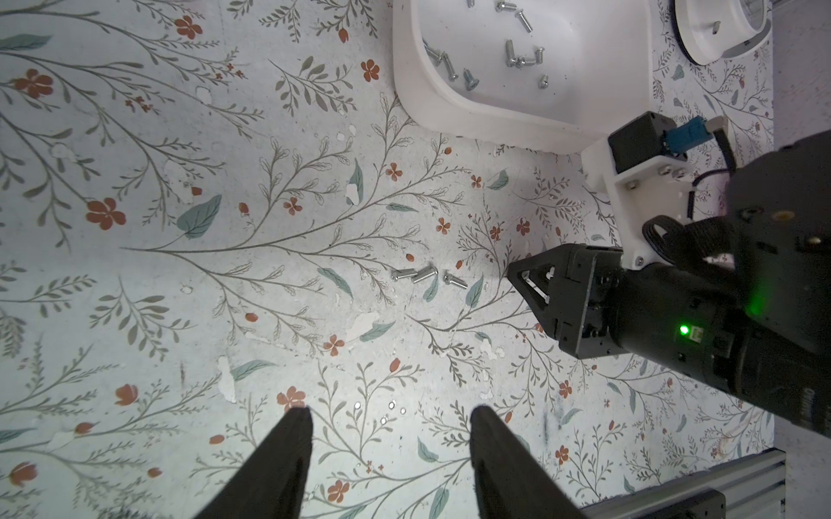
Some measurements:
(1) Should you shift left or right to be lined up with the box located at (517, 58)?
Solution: That's right.
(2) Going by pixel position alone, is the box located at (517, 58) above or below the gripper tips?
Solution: In the picture, the box located at (517, 58) is above the gripper tips.
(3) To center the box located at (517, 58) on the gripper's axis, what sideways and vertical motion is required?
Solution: You'd move 11.9 cm right and 12.3 cm up.
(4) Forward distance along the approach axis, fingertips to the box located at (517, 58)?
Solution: 27.4 cm more.
